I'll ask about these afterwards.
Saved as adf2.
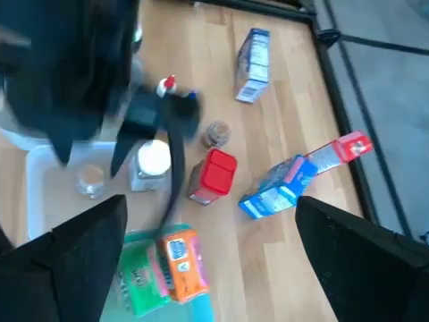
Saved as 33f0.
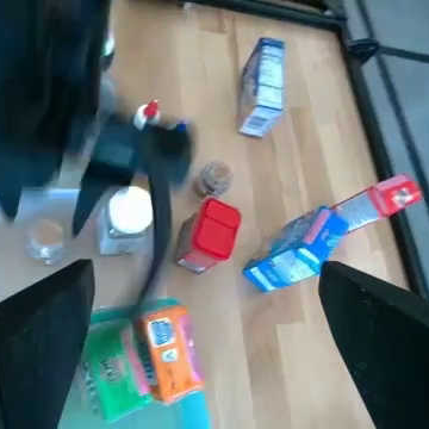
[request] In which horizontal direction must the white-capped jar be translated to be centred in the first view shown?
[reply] Right.
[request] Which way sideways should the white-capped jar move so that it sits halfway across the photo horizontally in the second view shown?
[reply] Right.
